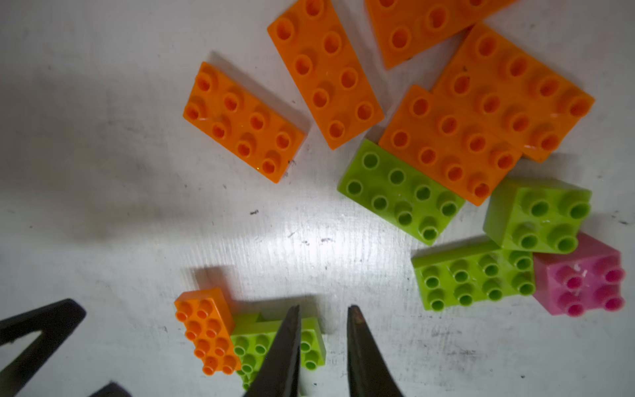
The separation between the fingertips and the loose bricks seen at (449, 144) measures 10.1 cm.
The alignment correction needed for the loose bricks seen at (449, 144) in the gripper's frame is 6.5 cm right and 5.9 cm up.
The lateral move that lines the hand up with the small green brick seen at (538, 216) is 10.4 cm right.
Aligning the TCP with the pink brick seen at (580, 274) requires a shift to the right.
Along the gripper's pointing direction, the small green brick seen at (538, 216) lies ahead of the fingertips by 2.9 cm.
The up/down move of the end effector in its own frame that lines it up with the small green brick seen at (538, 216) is 3.2 cm up.
